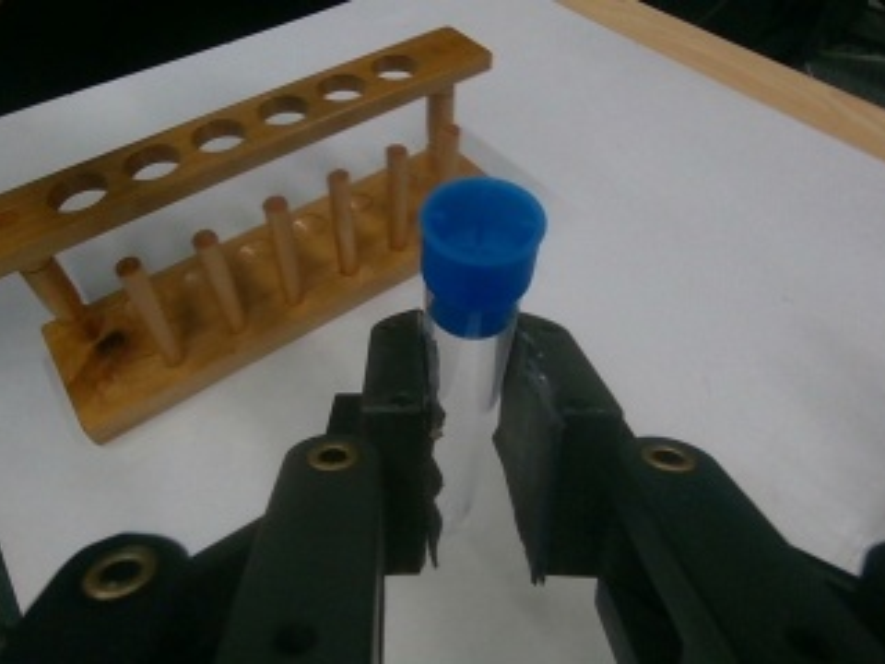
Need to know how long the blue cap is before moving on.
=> 18 mm
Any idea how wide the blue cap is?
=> 11 mm
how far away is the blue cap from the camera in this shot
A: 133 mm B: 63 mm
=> B
